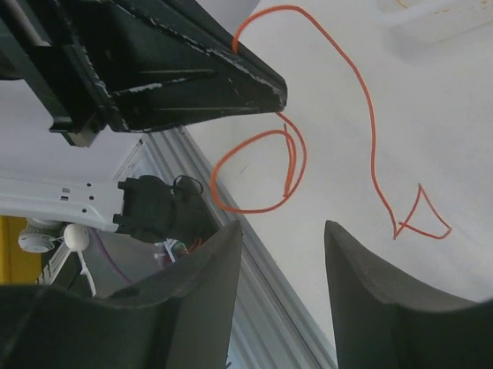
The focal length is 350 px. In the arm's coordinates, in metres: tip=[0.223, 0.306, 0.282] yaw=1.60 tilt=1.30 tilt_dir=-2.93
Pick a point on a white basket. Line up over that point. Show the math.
White basket: at (444, 6)
Where the gripper would land: (430, 286)
Offset right in the image: about 0.074 m
Offset up in the image: about 0.245 m
Image right, in the arm's axes = (cos(yaw), sin(yaw)) = (cos(1.60), sin(1.60)) = (-0.029, 1.000)
Image up, in the arm's axes = (-sin(yaw), cos(yaw)) = (-1.000, -0.029)
Move = offset right * image right + offset up * image up = 0.074 * (-0.029, 1.000) + 0.245 * (-1.000, -0.029) = (-0.247, 0.067) m
Goal = tip + move = (0.223, 0.306) + (-0.247, 0.067) = (-0.024, 0.373) m
Length of the move = sqrt((-0.247)^2 + 0.067^2) = 0.256 m
Lined up already (within 0.02 m)? 0.256 >= 0.02, so no
